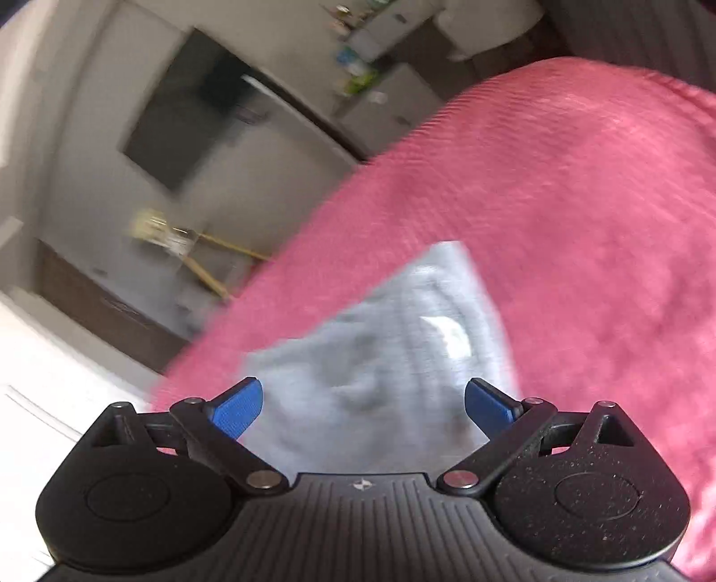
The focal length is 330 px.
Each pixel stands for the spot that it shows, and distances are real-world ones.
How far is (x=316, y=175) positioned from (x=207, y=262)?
1176mm

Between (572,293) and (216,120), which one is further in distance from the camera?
(216,120)

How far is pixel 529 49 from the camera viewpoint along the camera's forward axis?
42.78 inches

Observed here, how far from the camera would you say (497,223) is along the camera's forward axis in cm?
31.6

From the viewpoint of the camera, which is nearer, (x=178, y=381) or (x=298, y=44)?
(x=178, y=381)

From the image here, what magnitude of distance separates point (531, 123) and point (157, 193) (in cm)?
252.7

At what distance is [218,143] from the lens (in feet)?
6.16

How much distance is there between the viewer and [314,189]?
84.29 inches

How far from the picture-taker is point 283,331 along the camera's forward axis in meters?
0.56

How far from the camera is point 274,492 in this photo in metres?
0.06

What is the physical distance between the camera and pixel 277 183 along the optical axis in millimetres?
2108

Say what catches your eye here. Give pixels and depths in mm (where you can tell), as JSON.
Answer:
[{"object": "pink blanket", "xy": [581, 224], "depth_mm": 238}, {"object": "grey pants", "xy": [394, 349]}]

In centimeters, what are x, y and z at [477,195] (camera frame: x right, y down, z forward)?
(13.2, -13.0, 36.0)

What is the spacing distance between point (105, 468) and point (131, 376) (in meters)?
4.21

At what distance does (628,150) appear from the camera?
0.750 feet

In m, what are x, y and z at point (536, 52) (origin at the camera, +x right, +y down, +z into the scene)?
(0.830, -1.231, 1.105)

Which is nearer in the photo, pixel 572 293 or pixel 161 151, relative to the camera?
pixel 572 293

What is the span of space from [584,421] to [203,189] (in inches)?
98.78
